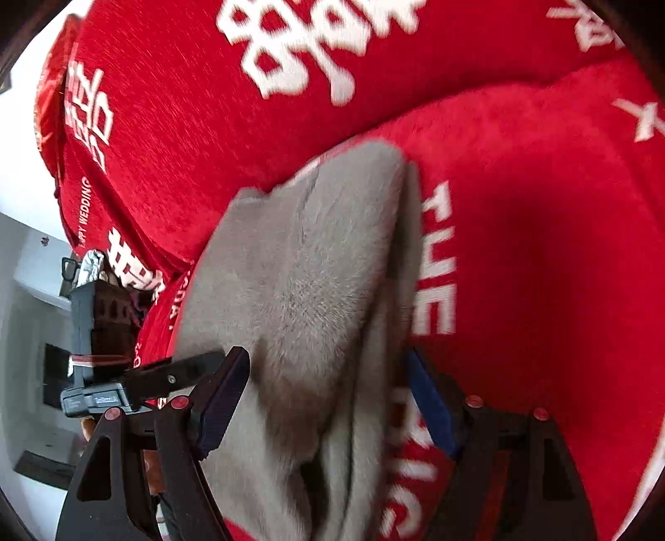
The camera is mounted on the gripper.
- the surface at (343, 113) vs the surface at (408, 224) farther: The surface at (343, 113).
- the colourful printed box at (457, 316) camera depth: Can't see any colourful printed box.
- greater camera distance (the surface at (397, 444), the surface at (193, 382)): The surface at (193, 382).
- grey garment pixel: (308, 271)
